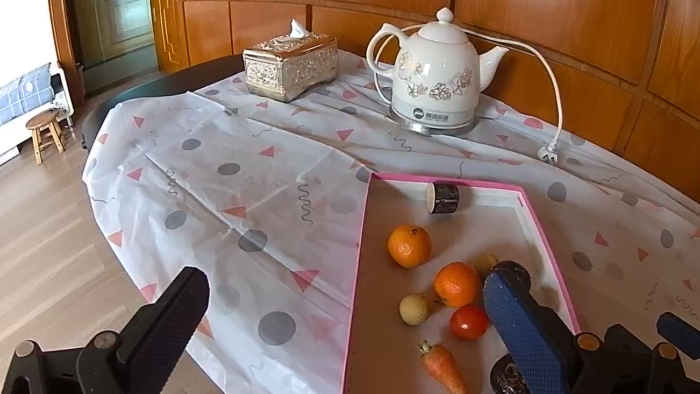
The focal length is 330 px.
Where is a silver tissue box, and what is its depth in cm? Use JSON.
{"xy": [291, 67], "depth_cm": 57.6}
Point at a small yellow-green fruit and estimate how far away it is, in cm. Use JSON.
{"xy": [414, 309], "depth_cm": 23.3}
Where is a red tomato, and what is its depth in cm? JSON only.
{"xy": [468, 322], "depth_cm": 22.1}
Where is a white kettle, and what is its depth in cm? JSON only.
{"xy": [436, 77], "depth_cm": 46.6}
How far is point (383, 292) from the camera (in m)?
0.270
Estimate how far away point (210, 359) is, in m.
0.234
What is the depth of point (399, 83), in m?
0.512
